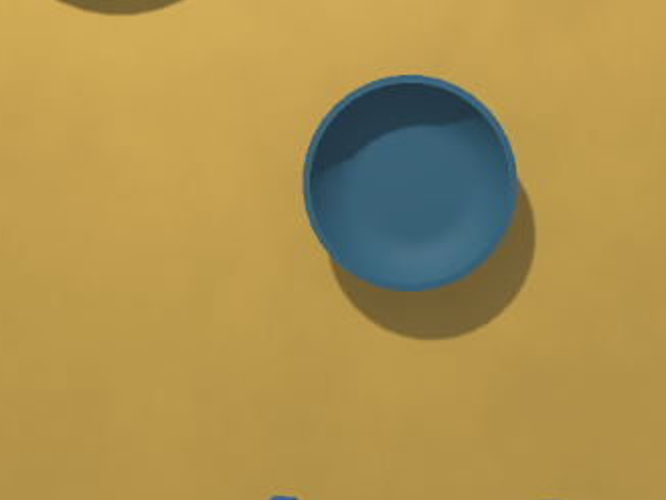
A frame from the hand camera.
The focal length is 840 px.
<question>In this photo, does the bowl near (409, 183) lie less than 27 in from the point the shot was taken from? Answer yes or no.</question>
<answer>Yes</answer>
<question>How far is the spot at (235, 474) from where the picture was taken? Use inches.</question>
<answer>About 14.4 in</answer>
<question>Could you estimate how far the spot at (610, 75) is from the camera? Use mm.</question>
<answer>About 327 mm</answer>
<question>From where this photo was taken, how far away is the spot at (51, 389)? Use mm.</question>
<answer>About 375 mm</answer>
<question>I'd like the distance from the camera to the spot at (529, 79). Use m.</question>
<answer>About 0.332 m</answer>
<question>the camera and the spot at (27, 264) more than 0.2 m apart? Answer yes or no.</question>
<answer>Yes</answer>
